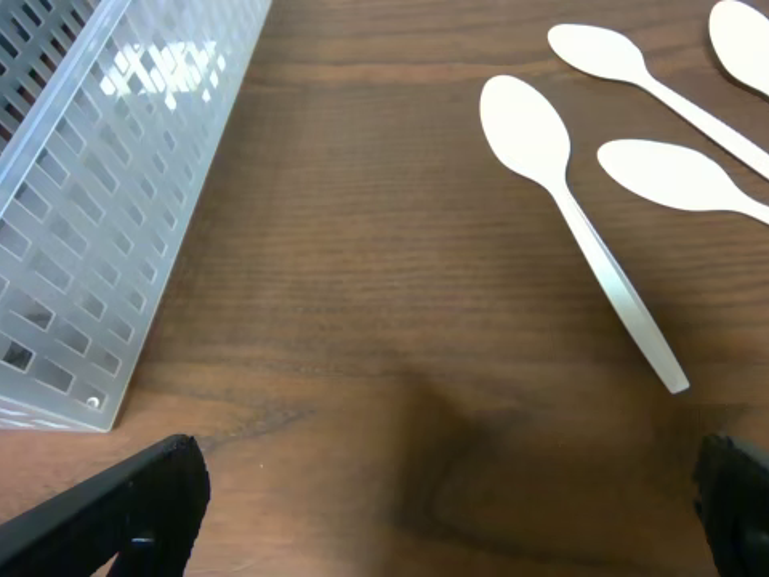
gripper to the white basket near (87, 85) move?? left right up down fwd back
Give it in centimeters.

Left by 12.2 centimeters; up by 6.0 centimeters; forward by 11.6 centimeters

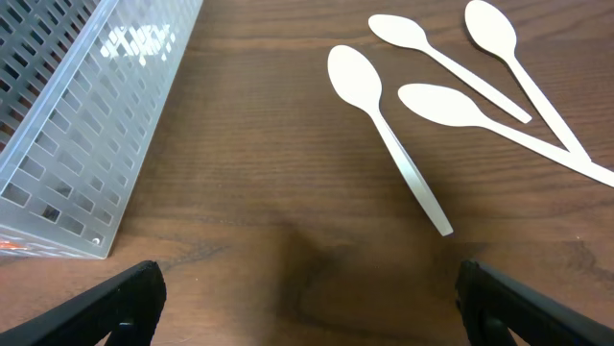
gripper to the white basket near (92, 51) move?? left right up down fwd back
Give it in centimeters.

Left by 12.2 centimeters; up by 6.0 centimeters; forward by 11.6 centimeters

